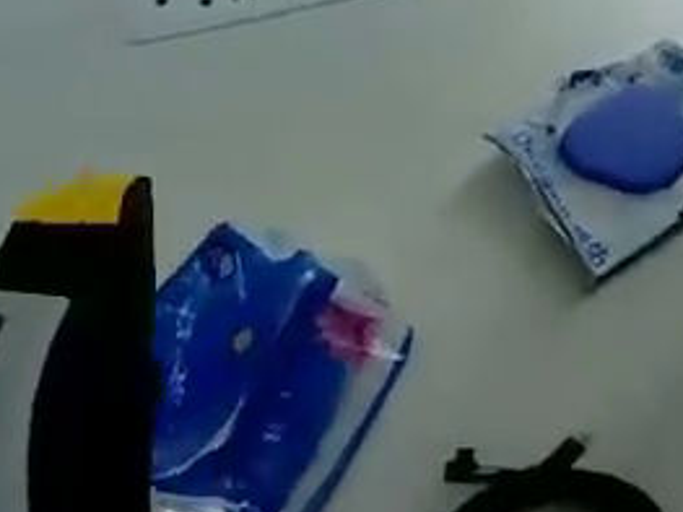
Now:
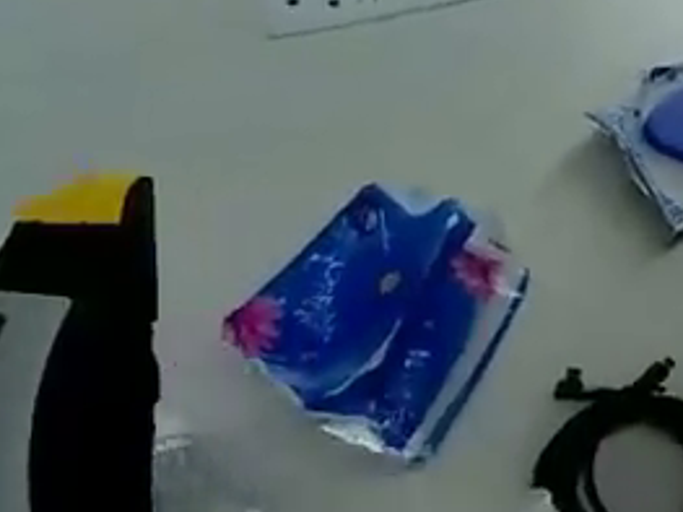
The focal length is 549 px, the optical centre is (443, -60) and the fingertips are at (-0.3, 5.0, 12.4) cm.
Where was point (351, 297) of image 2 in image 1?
[203, 355]
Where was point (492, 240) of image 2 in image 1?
[367, 293]
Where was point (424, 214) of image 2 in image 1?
[283, 261]
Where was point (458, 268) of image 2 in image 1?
[324, 327]
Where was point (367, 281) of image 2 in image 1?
[220, 338]
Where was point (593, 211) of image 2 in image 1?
[495, 251]
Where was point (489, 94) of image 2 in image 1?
[376, 107]
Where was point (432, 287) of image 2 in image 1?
[290, 350]
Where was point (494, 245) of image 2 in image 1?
[370, 299]
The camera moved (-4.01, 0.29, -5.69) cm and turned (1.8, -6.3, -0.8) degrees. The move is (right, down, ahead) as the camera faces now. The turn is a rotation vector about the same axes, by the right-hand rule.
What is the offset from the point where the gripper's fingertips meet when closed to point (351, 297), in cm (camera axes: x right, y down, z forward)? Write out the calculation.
Same point in image 1: (203, 355)
Lens distortion: too large to triangulate
Estimated depth ≈ 22.2 cm
Right of the camera ≈ -4.4 cm
Down from the camera ≈ 17.3 cm
From the fingertips = (right, down, depth) − fingertips = (-4.4, 17.3, 22.2) − (-0.3, 5.0, 12.4) = (-4.1, 12.3, 9.8) cm
Is that point where the fingertips would close? no
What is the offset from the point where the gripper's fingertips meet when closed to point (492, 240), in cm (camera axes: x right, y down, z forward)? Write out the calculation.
Same point in image 1: (367, 293)
Lens distortion: too large to triangulate
Estimated depth ≈ 26.9 cm
Right of the camera ≈ 2.7 cm
Down from the camera ≈ 16.5 cm
From the fingertips = (right, down, depth) − fingertips = (2.7, 16.5, 26.9) − (-0.3, 5.0, 12.4) = (3.0, 11.5, 14.5) cm
Is that point where the fingertips would close? no
